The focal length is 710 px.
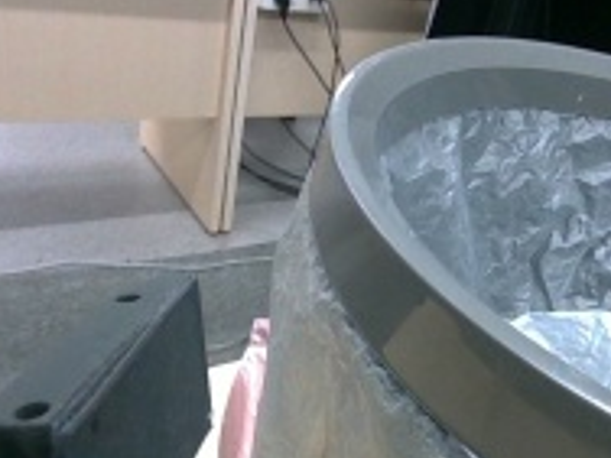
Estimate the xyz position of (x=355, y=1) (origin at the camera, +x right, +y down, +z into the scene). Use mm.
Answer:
(126, -535, 1690)

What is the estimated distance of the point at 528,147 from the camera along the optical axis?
0.26 metres

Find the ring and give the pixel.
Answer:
[463, 358]

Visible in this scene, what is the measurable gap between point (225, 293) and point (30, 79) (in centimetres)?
59.1

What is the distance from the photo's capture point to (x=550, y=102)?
26.0 centimetres

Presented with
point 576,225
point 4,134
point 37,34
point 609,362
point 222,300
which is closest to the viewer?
point 609,362

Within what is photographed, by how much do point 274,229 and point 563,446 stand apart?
188.5cm

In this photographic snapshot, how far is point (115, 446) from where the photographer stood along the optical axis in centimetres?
7.5

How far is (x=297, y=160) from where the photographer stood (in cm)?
227.9

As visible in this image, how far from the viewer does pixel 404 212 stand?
0.21 meters

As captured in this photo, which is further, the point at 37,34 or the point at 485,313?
the point at 37,34

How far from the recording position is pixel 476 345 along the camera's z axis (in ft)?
0.31

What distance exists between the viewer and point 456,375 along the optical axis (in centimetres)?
10.1

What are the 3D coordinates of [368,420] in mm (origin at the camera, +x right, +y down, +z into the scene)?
(11, 31, 113)

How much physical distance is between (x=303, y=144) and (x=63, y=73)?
0.89m

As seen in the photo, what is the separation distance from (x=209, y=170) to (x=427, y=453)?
1.77 meters

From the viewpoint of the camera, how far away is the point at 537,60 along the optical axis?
25.4cm

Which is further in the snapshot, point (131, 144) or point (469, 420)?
point (131, 144)
